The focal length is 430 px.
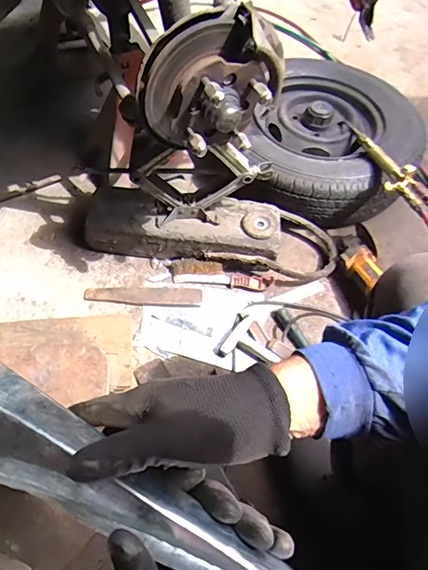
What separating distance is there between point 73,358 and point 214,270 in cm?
45.8

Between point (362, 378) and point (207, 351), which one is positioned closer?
point (362, 378)

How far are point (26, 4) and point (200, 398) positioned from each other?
6.019 ft

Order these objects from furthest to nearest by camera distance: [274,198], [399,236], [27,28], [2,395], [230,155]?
[27,28]
[399,236]
[274,198]
[230,155]
[2,395]

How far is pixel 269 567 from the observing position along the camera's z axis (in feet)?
0.967

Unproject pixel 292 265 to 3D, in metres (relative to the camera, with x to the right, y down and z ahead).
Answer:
(0.193, -0.049, 1.080)

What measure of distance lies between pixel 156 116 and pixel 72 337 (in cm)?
45.3

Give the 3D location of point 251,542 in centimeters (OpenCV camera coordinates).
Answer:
(2.5, 17.5, 30.4)

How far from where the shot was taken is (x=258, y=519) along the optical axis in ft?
1.018

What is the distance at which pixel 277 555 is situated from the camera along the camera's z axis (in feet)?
0.993

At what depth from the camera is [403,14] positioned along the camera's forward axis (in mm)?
1922

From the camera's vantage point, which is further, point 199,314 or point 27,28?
point 27,28

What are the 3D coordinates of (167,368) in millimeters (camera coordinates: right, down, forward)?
(-92, 165, 859)

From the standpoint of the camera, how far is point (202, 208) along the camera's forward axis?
94.4 centimetres

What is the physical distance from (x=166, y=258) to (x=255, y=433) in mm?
728

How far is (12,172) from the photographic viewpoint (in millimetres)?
1114

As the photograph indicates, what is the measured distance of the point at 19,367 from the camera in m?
0.583

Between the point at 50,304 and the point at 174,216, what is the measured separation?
32.9 cm

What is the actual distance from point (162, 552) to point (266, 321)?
0.692m

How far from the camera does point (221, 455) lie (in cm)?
29.9

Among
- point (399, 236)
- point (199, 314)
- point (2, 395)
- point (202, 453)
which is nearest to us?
point (202, 453)

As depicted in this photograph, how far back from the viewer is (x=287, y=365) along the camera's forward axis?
1.076ft

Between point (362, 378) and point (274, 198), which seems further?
point (274, 198)
